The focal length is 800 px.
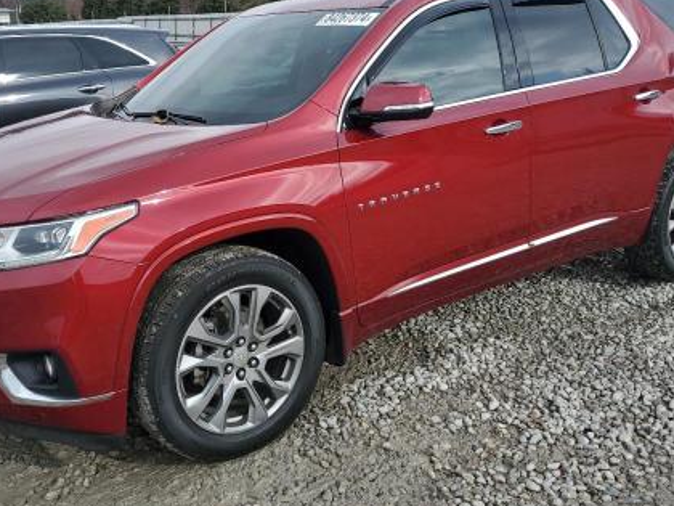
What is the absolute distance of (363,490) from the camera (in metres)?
2.97

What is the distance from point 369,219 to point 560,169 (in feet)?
4.05

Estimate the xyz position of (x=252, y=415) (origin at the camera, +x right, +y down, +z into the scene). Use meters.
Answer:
(-0.33, 0.63, 3.14)

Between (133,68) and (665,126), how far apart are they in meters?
5.28

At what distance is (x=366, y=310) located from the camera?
3412 millimetres

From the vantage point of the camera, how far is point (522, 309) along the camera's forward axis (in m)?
4.60

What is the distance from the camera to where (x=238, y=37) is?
4.11 m

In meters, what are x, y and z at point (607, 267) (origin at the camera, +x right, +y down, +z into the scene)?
(1.75, 0.09, 5.25)

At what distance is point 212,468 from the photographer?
313cm

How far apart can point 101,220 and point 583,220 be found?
2.60 m

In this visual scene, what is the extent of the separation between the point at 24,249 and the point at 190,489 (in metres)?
1.07

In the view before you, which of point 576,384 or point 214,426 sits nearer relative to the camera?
point 214,426

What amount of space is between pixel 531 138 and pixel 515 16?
63 cm

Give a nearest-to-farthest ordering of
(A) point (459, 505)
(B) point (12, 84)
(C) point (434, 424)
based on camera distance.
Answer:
1. (A) point (459, 505)
2. (C) point (434, 424)
3. (B) point (12, 84)

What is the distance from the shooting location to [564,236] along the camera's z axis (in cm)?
416

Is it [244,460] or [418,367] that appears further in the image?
[418,367]

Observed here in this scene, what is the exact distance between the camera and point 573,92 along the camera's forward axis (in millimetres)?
4038

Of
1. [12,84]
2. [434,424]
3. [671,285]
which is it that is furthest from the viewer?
[12,84]

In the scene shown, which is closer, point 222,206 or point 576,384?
point 222,206

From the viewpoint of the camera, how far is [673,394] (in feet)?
11.8

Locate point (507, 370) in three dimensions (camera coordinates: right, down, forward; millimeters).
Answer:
(811, 555, 3863)

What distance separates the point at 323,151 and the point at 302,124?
0.14 meters

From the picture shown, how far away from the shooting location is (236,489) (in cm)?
300
